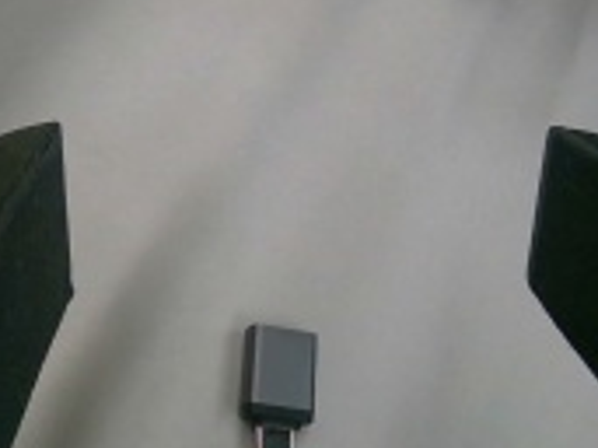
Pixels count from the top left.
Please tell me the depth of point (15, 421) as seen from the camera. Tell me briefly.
Somewhere near 3.2 inches.
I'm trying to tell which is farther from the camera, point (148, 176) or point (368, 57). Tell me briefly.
Point (368, 57), I'd say.
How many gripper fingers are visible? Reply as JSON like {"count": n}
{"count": 2}
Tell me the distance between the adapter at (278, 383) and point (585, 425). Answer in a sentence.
It comes to 3.1 inches.
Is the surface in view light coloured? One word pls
Yes
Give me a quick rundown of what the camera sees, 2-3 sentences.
A small grey rectangular item with dark edges, which looks like a USB-type adapter or connector, lies on a pale grey surface near the bottom of the view. Two dark gripper fingers come in from the left and right edges. The rest of the surface is mostly bare, with some soft shadows across it.
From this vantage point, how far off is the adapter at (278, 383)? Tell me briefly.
About 6.1 inches from the camera.
